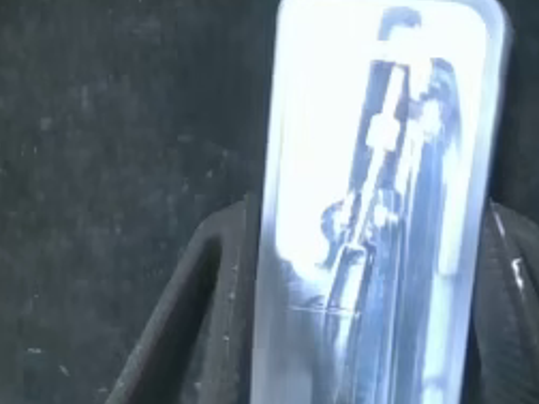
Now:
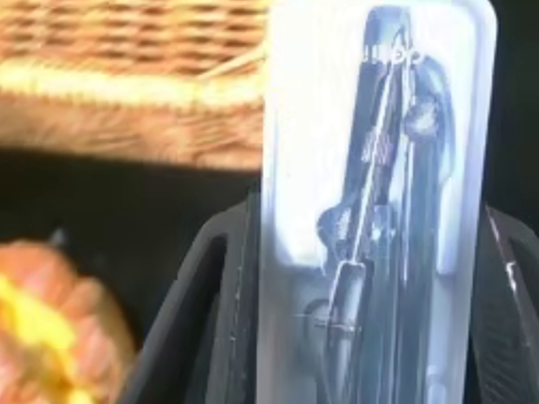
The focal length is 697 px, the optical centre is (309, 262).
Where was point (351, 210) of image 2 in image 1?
moved
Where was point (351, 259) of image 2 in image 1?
moved
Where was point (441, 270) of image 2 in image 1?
moved
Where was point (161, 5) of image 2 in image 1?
out of view
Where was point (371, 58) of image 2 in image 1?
moved
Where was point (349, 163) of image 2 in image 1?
moved
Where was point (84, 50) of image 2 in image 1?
out of view
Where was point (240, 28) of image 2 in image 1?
out of view
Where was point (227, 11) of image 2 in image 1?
out of view
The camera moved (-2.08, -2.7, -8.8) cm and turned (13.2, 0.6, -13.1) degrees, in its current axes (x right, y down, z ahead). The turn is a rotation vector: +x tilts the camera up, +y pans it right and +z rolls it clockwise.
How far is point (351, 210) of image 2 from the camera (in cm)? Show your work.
Same point in image 1: it moved, so can't triangulate
Depth ~ 10.8 cm
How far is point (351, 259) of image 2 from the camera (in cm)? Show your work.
Same point in image 1: it moved, so can't triangulate
Depth ~ 10.9 cm
